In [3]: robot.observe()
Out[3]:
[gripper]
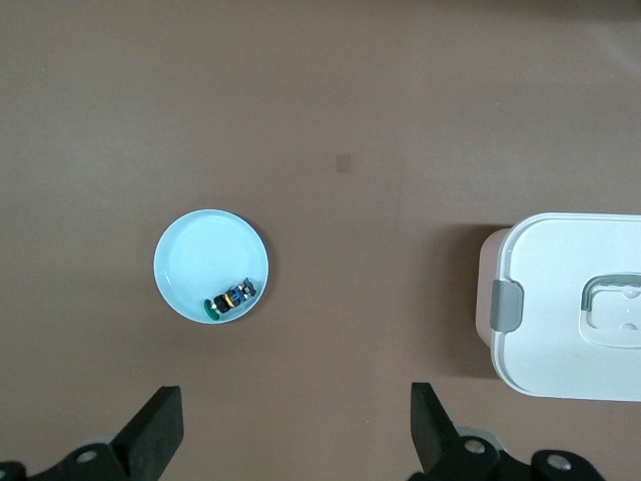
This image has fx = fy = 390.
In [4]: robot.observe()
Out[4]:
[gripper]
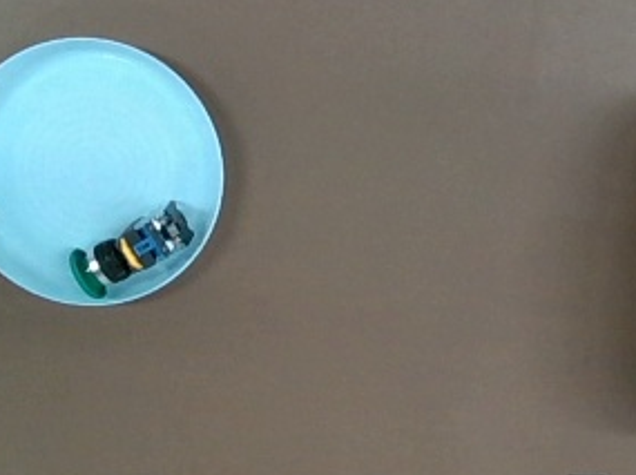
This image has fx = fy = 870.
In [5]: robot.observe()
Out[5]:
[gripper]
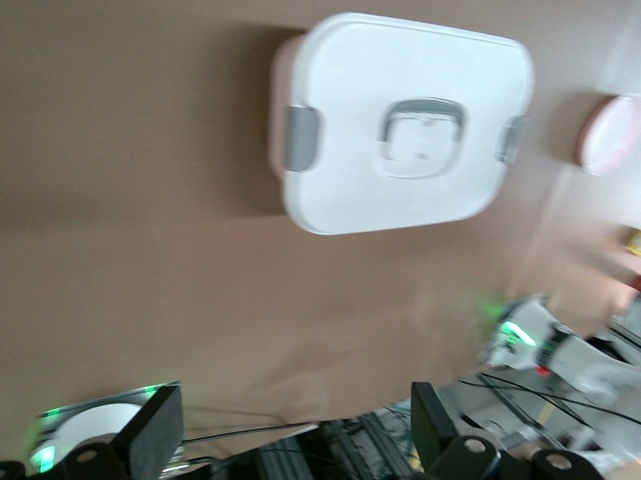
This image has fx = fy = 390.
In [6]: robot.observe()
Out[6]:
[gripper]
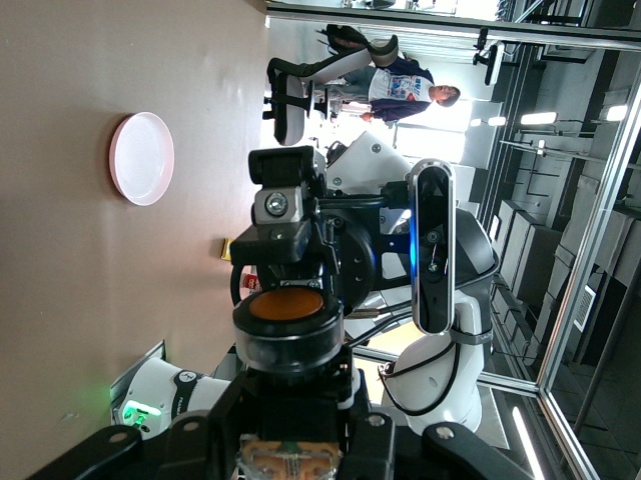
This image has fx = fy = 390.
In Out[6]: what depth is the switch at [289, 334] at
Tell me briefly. It's roughly 13.0 cm from the lens.
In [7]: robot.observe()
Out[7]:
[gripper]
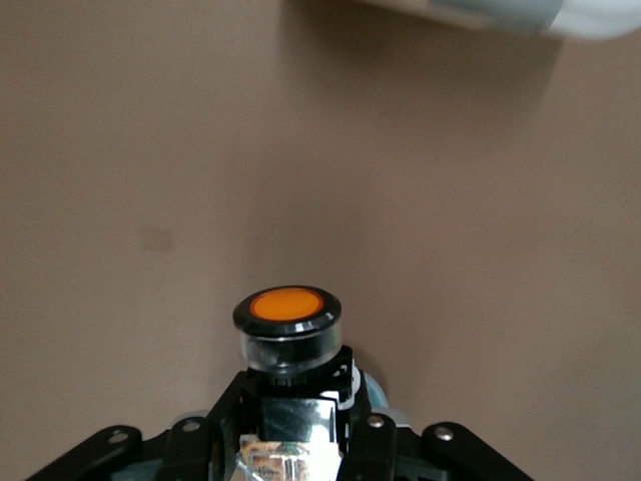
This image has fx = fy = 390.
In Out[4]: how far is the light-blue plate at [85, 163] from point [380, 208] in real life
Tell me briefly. Best guess: 20.7 cm.
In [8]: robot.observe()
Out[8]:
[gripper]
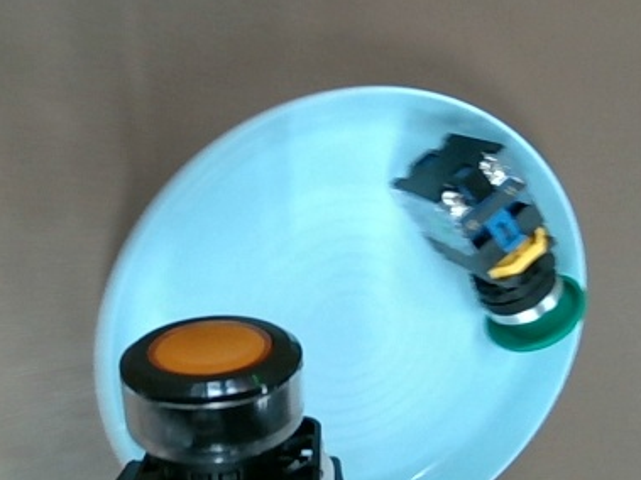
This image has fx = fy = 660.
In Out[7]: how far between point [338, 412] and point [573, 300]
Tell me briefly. approx 44.4 cm
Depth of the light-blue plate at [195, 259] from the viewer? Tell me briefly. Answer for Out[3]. It's 63.5 cm away.
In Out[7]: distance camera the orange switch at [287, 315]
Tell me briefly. It's 13.2 cm away.
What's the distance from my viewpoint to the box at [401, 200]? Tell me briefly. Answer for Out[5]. Somewhere near 49.5 cm.
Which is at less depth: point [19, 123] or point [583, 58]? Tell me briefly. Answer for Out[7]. Should be point [19, 123].
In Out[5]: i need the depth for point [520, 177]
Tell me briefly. That's 82.6 cm.
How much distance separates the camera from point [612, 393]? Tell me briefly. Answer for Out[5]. The camera is 91.1 cm from point [612, 393].
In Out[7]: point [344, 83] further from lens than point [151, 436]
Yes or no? No.
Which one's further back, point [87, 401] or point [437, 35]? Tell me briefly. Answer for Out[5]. That's point [87, 401].
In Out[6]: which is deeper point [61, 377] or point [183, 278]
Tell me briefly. Point [183, 278] is the more distant one.
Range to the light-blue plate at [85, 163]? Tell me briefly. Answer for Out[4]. Close to 60.8 cm.
